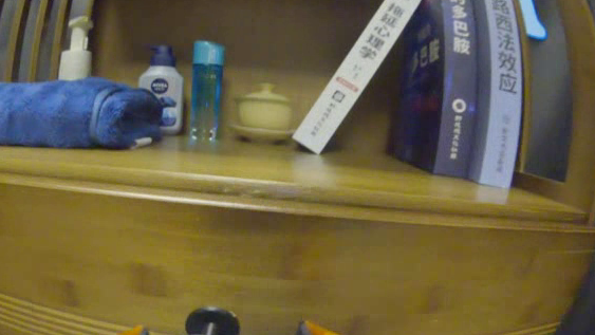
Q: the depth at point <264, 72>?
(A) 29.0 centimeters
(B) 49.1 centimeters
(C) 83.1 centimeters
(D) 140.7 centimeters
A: (B)
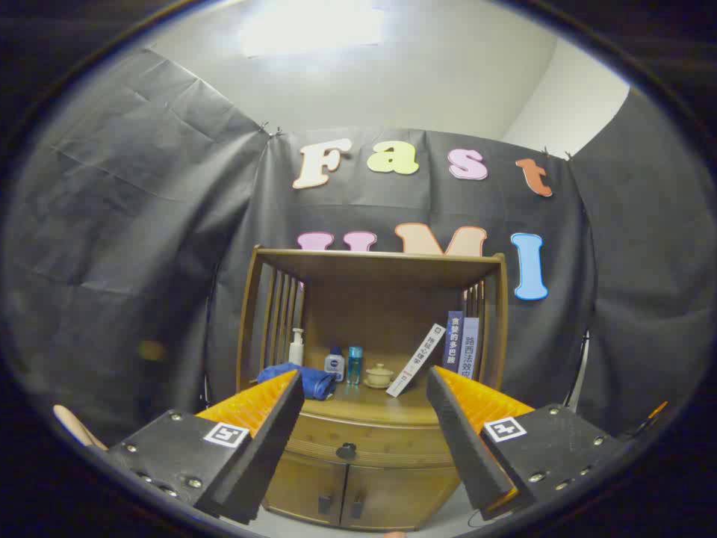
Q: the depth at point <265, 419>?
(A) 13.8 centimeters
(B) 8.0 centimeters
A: (B)
